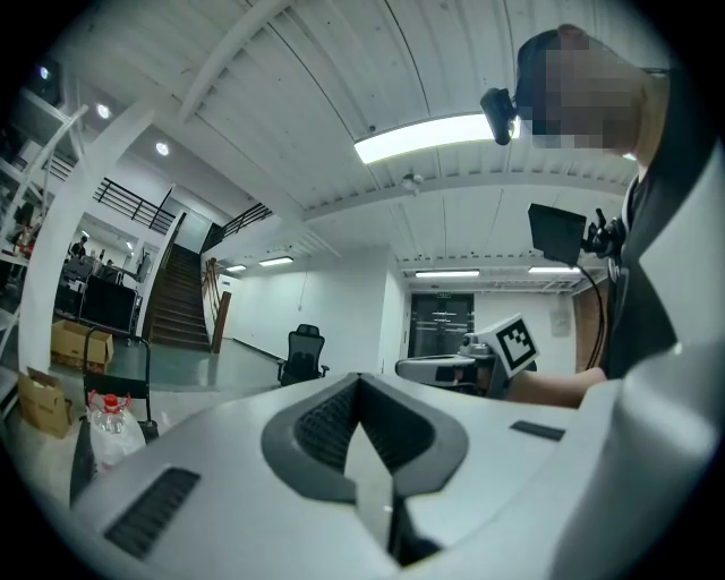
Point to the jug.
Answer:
(109,425)

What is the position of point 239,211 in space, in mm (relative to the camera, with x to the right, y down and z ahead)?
(-5173, -3393, 6158)

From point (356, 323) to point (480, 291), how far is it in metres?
3.602

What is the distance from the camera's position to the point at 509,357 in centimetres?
16.1

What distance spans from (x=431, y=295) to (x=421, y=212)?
344.8cm

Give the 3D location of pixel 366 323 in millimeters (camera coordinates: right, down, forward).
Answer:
(127, 587, 2895)

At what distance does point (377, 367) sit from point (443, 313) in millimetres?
3128

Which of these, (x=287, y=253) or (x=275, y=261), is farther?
(x=287, y=253)

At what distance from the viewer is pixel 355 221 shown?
8.584 ft

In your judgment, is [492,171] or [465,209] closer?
[492,171]

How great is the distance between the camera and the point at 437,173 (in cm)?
155.4

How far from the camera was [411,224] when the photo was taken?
2494mm

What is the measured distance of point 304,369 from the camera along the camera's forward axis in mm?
2179

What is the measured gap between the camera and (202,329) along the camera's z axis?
289.4 centimetres

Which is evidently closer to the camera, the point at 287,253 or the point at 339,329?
the point at 339,329

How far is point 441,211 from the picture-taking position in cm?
208.9

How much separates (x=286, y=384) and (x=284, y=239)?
2832mm

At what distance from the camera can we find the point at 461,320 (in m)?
4.494
